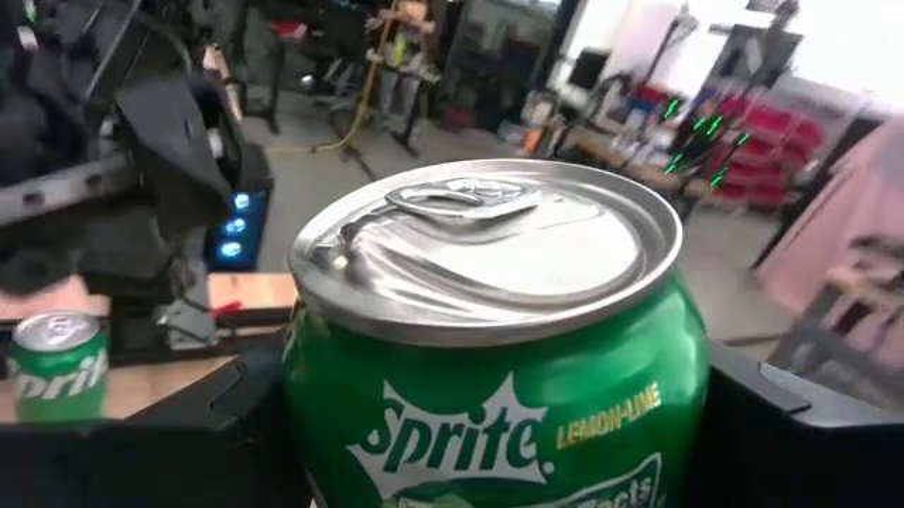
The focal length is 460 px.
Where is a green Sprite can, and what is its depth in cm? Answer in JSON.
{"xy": [493, 352], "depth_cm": 5.5}
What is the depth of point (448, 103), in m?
4.41
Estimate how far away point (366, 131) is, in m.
4.29
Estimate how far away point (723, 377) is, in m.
0.07
